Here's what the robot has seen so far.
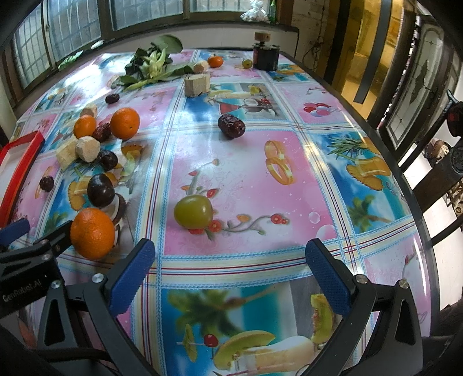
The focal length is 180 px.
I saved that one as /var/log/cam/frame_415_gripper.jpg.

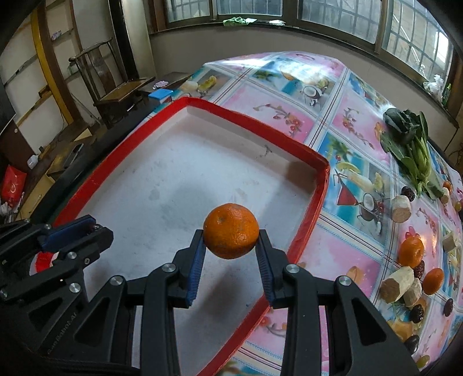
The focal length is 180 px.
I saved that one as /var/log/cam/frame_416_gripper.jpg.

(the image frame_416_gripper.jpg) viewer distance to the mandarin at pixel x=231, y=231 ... 10.3 centimeters
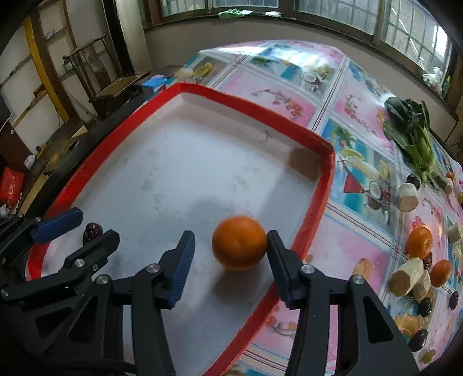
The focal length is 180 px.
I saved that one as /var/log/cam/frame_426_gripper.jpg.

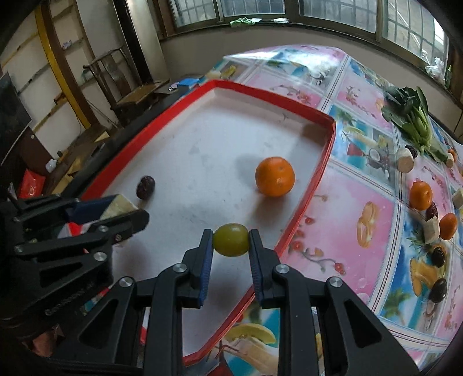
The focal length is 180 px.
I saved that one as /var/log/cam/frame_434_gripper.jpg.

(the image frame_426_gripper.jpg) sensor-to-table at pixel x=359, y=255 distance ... 11.6 centimeters
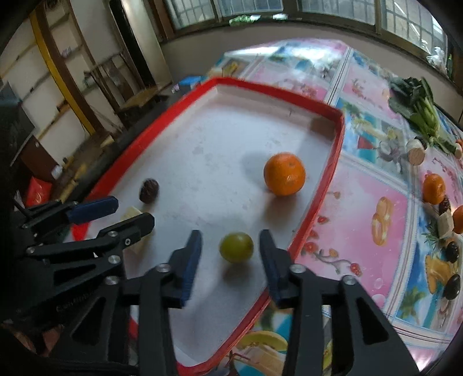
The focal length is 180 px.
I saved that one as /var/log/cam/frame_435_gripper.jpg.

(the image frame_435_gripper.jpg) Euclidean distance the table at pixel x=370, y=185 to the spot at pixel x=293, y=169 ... 9.3 centimeters
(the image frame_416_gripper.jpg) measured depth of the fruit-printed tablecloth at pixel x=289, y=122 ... 21.3 centimeters
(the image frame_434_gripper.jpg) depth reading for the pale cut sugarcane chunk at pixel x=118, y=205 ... 12.5 centimeters
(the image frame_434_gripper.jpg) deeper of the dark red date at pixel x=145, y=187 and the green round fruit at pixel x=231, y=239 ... the dark red date
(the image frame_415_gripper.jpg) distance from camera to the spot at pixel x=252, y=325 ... 8.0 centimeters
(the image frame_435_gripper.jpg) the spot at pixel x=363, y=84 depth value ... 21.5 centimeters
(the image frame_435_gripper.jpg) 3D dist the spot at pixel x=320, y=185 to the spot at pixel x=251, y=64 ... 25.0 centimeters
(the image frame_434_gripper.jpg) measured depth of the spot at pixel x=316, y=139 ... 19.2 centimeters
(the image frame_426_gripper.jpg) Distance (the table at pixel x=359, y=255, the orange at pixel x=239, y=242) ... 11.0 centimeters
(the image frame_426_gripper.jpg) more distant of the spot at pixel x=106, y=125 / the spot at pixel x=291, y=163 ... the spot at pixel x=106, y=125
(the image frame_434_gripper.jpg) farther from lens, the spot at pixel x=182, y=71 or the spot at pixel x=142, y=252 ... the spot at pixel x=182, y=71
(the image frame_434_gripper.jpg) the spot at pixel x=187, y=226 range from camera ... 15.2 centimeters
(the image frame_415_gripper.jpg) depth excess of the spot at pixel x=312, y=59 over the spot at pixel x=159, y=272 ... 83.3 centimeters
